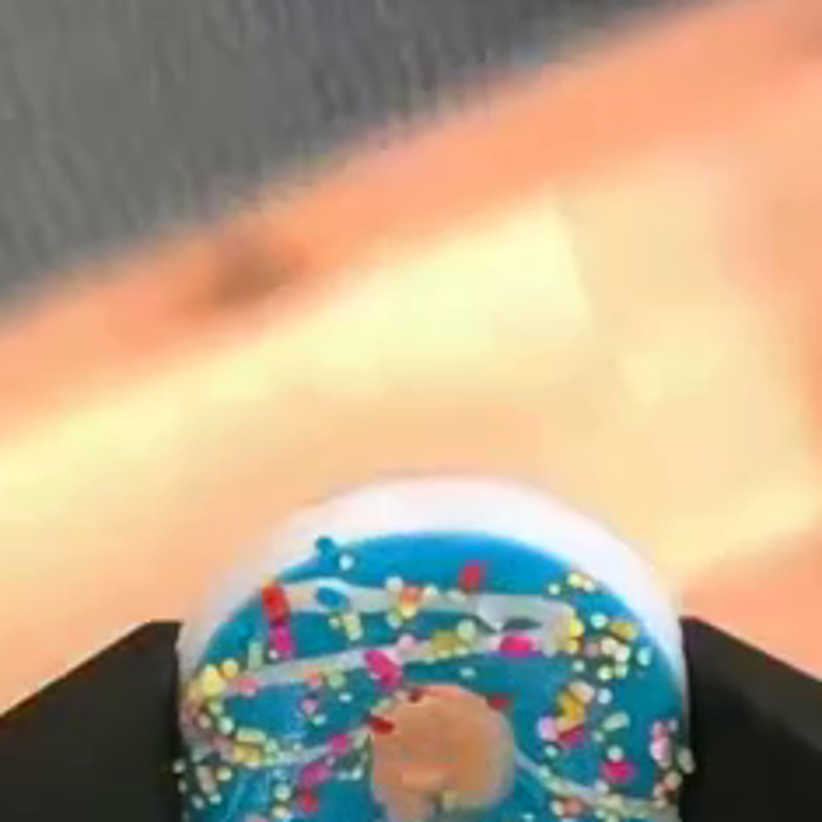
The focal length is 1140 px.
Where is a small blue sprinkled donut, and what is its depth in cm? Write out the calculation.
Location: (431, 662)
Edges: (187, 741), (687, 741)
Size in pixels = 687 − 187 = 500 px
Actual size ≈ 4.1 cm
Distance = focal length × actual size / size in pixels = 1140 × 4.1 / 500 = 9.3 cm
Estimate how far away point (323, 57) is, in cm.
20.6
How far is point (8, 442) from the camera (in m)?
0.213
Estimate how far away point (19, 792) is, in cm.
7.0
